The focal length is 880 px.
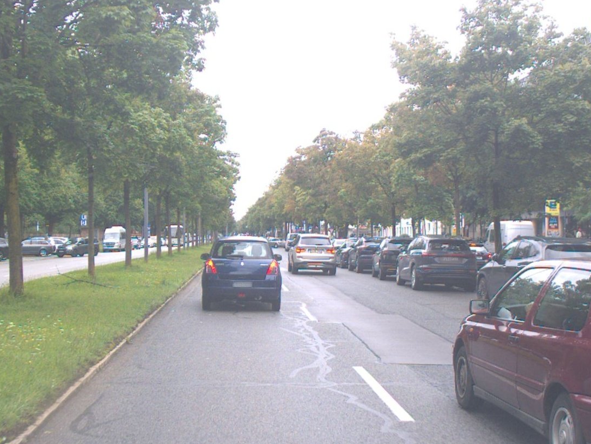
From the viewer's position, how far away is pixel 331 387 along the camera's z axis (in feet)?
29.8

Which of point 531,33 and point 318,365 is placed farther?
point 531,33

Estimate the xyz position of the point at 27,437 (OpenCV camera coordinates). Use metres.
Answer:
(-1.98, 1.51, 6.39)

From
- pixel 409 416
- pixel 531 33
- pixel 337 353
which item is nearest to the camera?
pixel 409 416

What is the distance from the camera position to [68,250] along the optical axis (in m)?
74.9

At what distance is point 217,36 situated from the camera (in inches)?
730

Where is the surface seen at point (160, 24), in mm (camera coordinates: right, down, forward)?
(-2383, -3323, 15506)

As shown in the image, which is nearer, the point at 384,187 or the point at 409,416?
the point at 409,416

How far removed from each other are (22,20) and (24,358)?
946cm

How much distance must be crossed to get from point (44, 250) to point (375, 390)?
2795 inches

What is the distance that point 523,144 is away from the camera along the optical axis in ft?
81.2

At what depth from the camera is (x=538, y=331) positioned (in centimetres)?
649

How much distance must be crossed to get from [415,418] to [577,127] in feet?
61.2

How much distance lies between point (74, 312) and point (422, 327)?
6.07 metres

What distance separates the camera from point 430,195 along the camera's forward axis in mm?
40490

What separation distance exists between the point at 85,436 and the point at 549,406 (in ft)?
11.2

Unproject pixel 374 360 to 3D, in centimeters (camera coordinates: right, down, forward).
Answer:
(99, 166, 1111)

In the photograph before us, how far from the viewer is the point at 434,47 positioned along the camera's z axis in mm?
26846

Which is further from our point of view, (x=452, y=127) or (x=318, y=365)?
(x=452, y=127)

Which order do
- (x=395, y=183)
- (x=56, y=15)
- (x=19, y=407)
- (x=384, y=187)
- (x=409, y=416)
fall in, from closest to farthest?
(x=19, y=407) → (x=409, y=416) → (x=56, y=15) → (x=395, y=183) → (x=384, y=187)

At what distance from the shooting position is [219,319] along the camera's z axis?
16391mm

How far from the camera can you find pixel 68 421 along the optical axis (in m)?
7.21

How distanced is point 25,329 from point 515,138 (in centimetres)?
1593
